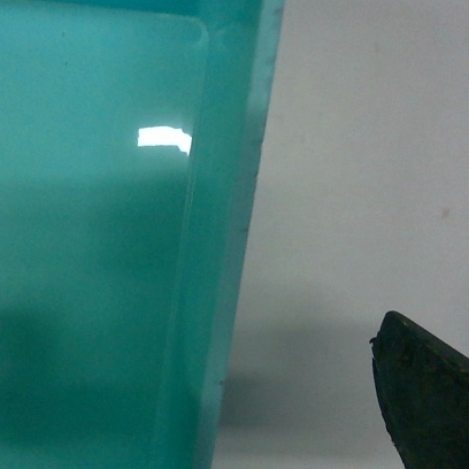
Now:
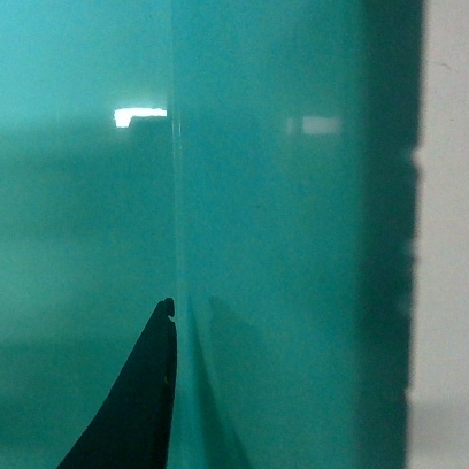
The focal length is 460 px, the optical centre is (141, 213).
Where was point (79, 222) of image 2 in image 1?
[10, 220]
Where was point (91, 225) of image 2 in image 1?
[18, 223]
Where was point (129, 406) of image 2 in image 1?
on the gripper
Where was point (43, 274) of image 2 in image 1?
out of view
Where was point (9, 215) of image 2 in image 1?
out of view
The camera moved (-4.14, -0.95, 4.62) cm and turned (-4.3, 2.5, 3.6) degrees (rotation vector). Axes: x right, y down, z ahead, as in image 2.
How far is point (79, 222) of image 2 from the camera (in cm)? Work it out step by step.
Match in image 1: (10, 220)
Lens distortion: small
Corrected for the turn = (10, 220) rotated by (4.3, -2.5, -3.6) degrees = (-13, 194)
Shift in x = -13 − 79 = -92 px
Pixels from centre = -13 − 141 = -154 px
Depth = (focal length × move right − pixels from centre × move ahead) / shift = (460 × (-4.14) − (-154) × 4.62) / (-92) = (-1904.4 − (-711.48)) / (-92) = -1192.92 / (-92) = 13.0 cm
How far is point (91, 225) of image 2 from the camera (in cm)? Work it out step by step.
Match in image 1: (18, 223)
Lens distortion: small
Corrected for the turn = (18, 223) rotated by (4.3, -2.5, -3.6) degrees = (-4, 197)
Shift in x = -4 − 91 = -95 px
Pixels from centre = -4 − 141 = -145 px
Depth = (focal length × move right − pixels from centre × move ahead) / shift = (460 × (-4.14) − (-145) × 4.62) / (-95) = (-1904.4 − (-669.9)) / (-95) = -1234.5 / (-95) = 13.0 cm
